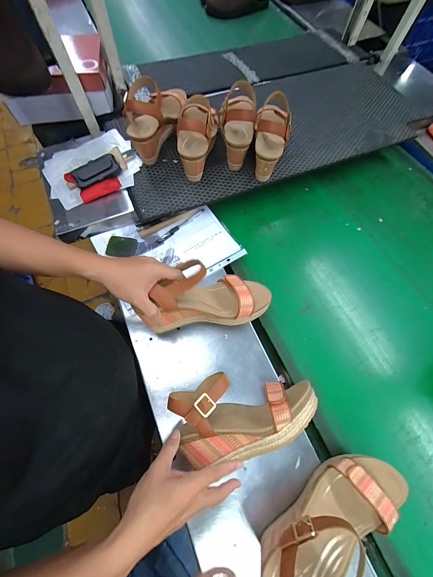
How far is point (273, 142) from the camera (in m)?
0.523
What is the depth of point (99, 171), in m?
0.561
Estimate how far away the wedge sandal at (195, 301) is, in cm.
42.8
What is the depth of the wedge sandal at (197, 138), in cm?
55.6
